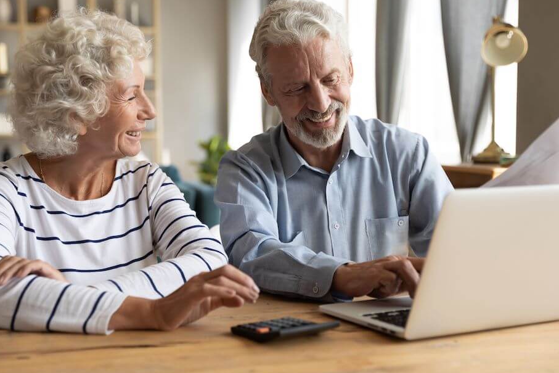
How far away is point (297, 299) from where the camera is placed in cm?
139

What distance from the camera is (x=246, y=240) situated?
1.56m

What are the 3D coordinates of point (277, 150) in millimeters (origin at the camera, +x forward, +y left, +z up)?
(1786, 7, 98)

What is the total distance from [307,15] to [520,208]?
918 millimetres

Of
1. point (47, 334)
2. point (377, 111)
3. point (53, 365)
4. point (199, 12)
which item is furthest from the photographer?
point (199, 12)

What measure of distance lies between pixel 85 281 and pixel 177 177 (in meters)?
3.75

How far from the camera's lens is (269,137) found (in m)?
1.84

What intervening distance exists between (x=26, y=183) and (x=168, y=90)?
640cm

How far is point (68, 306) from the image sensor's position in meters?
1.13

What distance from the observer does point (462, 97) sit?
372cm

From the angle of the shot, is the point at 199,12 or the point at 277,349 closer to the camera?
the point at 277,349

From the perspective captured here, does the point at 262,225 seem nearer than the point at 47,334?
No

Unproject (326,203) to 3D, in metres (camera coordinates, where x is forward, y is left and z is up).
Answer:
(1.75, -0.12, -0.04)

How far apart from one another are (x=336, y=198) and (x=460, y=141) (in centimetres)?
218

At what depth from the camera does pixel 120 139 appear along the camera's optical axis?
1.61m

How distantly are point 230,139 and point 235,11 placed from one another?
4.80 ft

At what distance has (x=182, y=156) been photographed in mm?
7909

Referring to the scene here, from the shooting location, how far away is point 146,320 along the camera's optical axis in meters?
1.12

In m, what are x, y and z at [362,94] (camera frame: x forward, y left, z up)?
(5.18, -0.65, 0.71)

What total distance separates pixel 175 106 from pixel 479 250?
7107 millimetres

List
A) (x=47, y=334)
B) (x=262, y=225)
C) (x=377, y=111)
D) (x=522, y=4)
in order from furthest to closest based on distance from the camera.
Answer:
1. (x=377, y=111)
2. (x=522, y=4)
3. (x=262, y=225)
4. (x=47, y=334)

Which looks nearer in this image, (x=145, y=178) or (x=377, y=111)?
(x=145, y=178)

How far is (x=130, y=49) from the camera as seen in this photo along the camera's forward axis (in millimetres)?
1596
